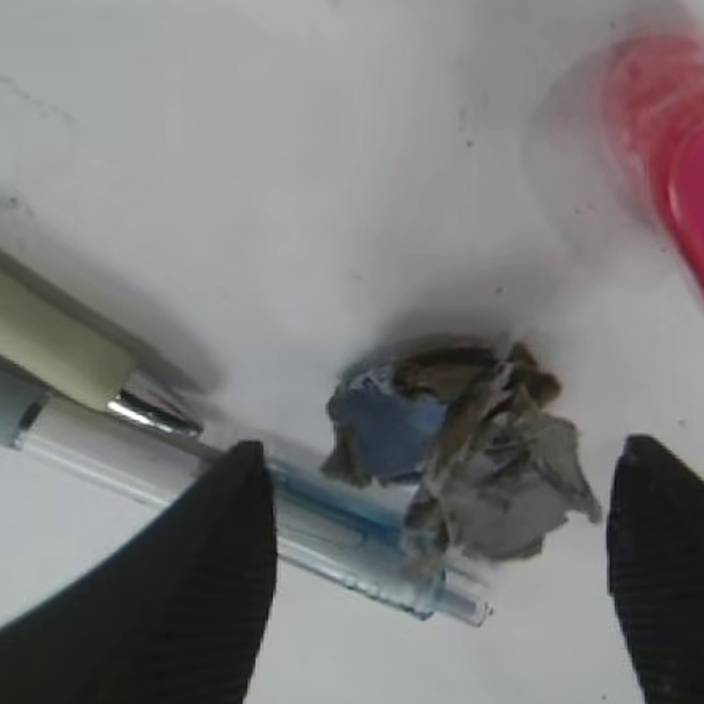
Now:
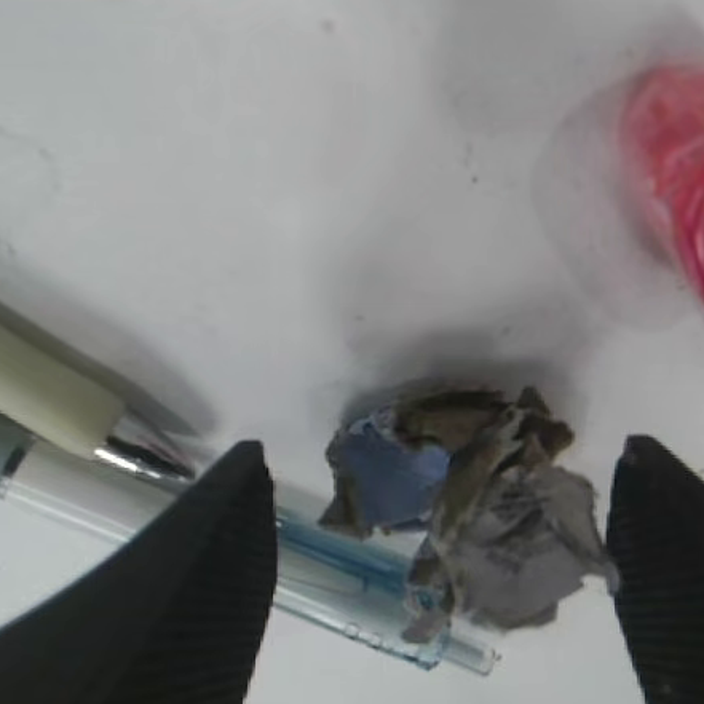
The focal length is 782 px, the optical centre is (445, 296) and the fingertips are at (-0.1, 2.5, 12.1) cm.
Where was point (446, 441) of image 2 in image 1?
[440, 392]
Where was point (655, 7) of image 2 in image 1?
out of view
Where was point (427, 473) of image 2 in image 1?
[422, 428]
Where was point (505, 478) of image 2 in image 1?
[495, 423]
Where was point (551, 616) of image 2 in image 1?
[537, 549]
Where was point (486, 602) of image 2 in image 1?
[476, 537]
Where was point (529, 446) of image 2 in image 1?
[517, 394]
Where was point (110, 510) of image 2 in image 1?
[123, 462]
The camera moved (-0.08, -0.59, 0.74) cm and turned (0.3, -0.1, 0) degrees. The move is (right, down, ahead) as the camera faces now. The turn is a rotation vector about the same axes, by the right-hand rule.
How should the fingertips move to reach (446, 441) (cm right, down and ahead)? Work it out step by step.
In image 1: (440, 392)
Lens distortion: small
Corrected for the turn = (440, 392) rotated by (-0.3, 0.1, 0) degrees = (441, 396)
Parallax in y = 396 − 441 = -45 px
Pixels from centre = 396 − 296 = 100 px
Depth = (focal length × move down − pixels from centre × move ahead) ÷ parallax = (782 × (-0.59) − 100 × 0.74) ÷ (-45) = (-461.38 − 74) ÷ (-45) = -535.38 ÷ (-45) = 11.9 cm
Right of the camera = (x − centre x) × depth ÷ focal length = (446 − 445) × 11.9 ÷ 782 = 0.0 cm
Down from the camera = (y − centre y) × depth ÷ focal length = (441 − 296) × 11.9 ÷ 782 = 2.2 cm
Offset = (right, down, depth) − fingertips = (0.0, 2.2, 11.9) − (-0.1, 2.5, 12.1) = (0.1, -0.3, -0.2) cm
Between the fingers? yes
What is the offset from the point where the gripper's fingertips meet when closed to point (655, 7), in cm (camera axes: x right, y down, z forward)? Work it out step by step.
In image 1: out of view, so can't triangulate
Estimated depth ≈ 10.6 cm
Right of the camera = (x − centre x) × depth ÷ focal length = (655 − 445) × 10.6 ÷ 782 = 2.8 cm
Down from the camera = (y − centre y) × depth ÷ focal length = (7 − 296) × 10.6 ÷ 782 = -3.9 cm
Offset = (right, down, depth) − fingertips = (2.8, -3.9, 10.6) − (-0.1, 2.5, 12.1) = (2.9, -6.4, -1.5) cm
Between the fingers? no
